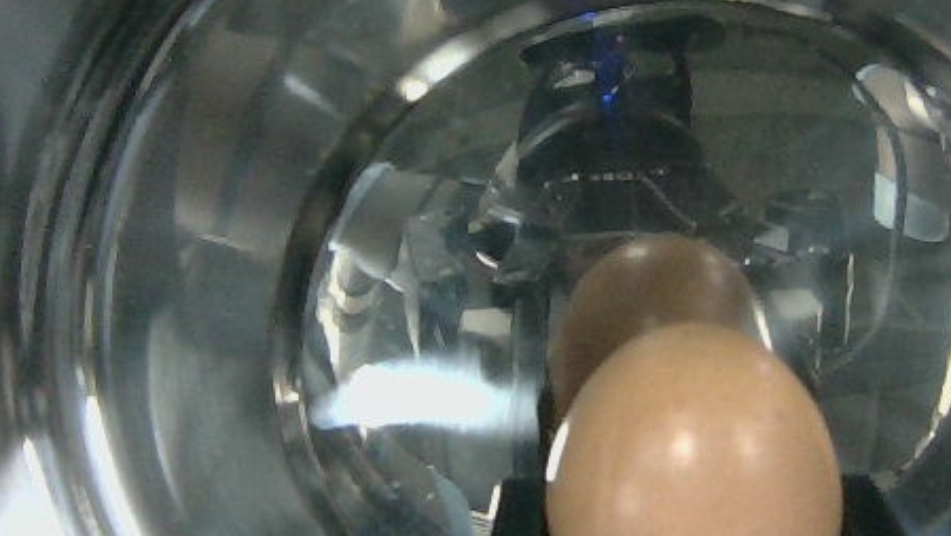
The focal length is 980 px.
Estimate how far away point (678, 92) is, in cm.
14.8
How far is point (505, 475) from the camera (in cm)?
16.0
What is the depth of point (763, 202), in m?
0.15
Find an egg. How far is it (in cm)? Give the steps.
Pixel: (695, 496)
Opposite edges: (547, 505), (841, 505)
Size in the image = 841 - 547 = 294 px
Real size ~ 3.7 cm
Depth = focal length * real size / size in the image = 980 * 3.7 / 294 = 12.3 cm
